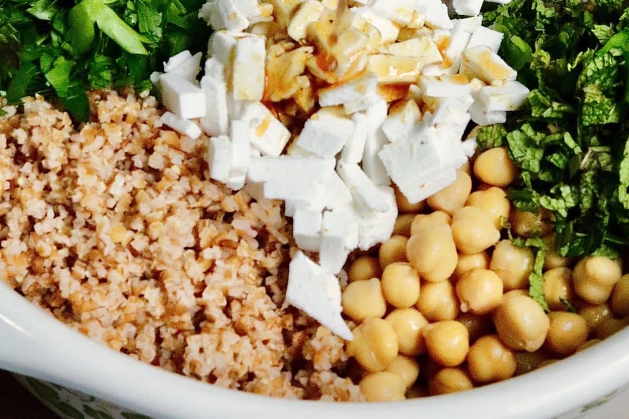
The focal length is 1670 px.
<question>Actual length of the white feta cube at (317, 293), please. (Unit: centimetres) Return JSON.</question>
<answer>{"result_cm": 2.2}</answer>
